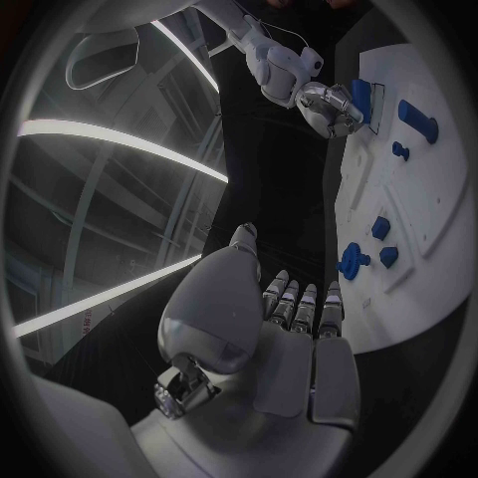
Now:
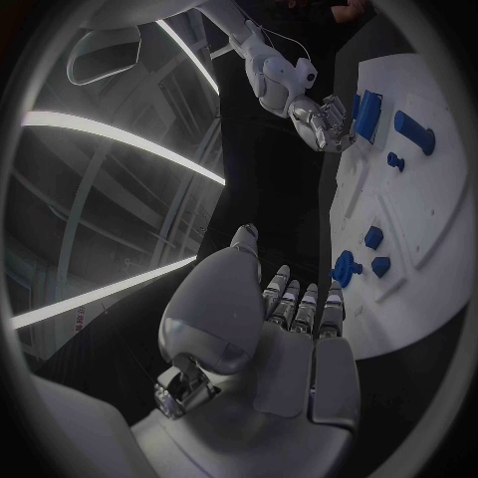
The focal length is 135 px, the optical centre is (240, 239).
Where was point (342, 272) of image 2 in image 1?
[349, 264]
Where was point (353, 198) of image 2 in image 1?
[358, 190]
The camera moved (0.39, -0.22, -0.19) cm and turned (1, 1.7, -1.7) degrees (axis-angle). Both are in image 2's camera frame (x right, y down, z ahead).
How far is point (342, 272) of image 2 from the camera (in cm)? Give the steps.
Match in image 1: (349, 264)
Lens distortion: too large to triangulate
Estimated depth ≈ 17.7 cm
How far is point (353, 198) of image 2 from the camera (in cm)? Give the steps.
Match in image 1: (358, 190)
Lens distortion: too large to triangulate
Estimated depth ≈ 18.3 cm
